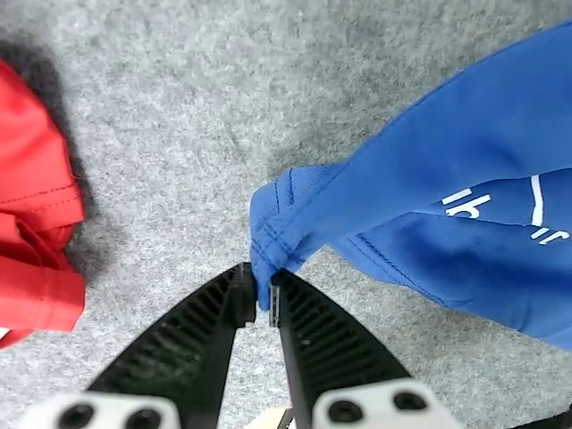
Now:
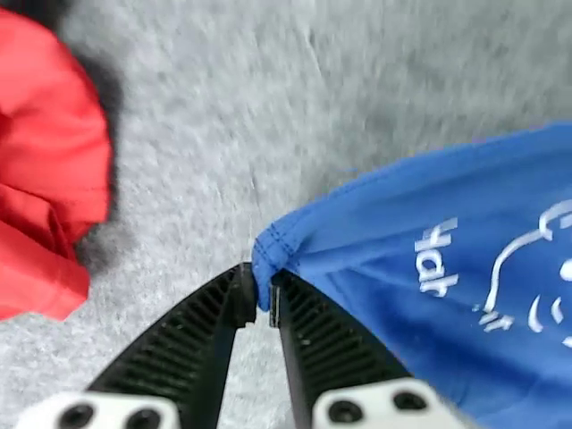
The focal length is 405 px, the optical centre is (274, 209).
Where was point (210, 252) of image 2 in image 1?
[207, 226]
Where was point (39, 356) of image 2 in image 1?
[71, 363]
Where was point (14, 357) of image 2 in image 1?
[48, 369]
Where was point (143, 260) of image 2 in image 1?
[140, 250]
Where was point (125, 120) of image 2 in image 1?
[70, 103]
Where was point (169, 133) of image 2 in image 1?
[122, 106]
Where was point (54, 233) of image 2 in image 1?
[33, 245]
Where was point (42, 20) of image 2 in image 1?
out of view
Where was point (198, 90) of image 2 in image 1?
[139, 47]
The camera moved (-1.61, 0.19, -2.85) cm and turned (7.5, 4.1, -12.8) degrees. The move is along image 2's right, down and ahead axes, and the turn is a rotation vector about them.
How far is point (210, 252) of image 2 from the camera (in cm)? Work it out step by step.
Same point in image 1: (207, 226)
Lens distortion: small
Without the rotation = (207, 226) rotated by (-7.5, -4.1, 12.8) degrees = (168, 261)
Shift in x = 168 - 210 = -42 px
Pixels from centre = 168 - 274 = -106 px
Depth = (focal length · move right - pixels from centre · move ahead) / shift = (405 · (-1.61) - (-106) · (-2.85)) / (-42) = (-652.05 - 302.1) / (-42) = -954.15 / (-42) = 22.7 cm
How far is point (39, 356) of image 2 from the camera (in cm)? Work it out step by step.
Same point in image 1: (71, 363)
Lens distortion: small
Without the rotation = (71, 363) rotated by (-7.5, -4.1, 12.8) degrees = (-18, 377)
Shift in x = -18 - 39 = -57 px
Pixels from centre = -18 - 274 = -292 px
Depth = (focal length · move right - pixels from centre · move ahead) / shift = (405 · (-1.61) - (-292) · (-2.85)) / (-57) = (-652.05 - 832.2) / (-57) = -1484.25 / (-57) = 26.0 cm
